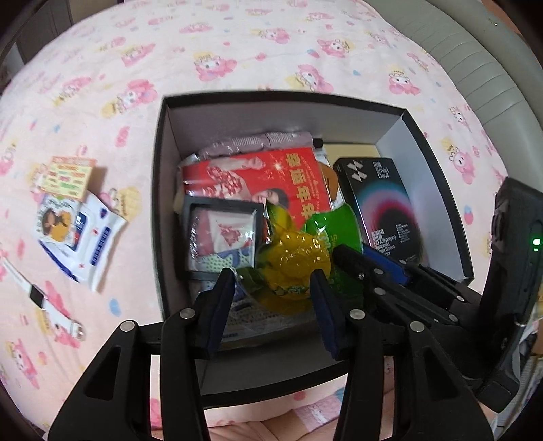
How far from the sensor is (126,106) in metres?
0.23

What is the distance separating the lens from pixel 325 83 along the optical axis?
317 millimetres

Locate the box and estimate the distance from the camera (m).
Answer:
[160,204], 0.126 m

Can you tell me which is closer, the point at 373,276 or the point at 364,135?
the point at 373,276

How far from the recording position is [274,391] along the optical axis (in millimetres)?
94

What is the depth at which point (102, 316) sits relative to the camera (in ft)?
0.51

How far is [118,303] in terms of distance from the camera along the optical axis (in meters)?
0.17

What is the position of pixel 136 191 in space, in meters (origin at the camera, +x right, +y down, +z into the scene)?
(-0.154, -0.034, 0.203)

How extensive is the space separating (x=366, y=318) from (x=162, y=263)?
0.11 meters

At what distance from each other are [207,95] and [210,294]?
0.16 metres

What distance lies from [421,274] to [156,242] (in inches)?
7.58

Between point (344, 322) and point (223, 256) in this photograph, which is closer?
point (344, 322)

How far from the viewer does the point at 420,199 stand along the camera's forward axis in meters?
0.23

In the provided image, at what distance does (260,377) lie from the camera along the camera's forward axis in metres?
0.11

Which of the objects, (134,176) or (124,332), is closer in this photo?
(124,332)

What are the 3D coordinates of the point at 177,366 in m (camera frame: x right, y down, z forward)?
(-0.029, 0.045, 0.049)

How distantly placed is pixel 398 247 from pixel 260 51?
426mm

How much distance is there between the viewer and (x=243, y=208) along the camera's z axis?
179 millimetres

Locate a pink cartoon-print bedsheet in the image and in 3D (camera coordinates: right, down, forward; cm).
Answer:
(238, 51), at (-6.3, -33.6, 30.8)
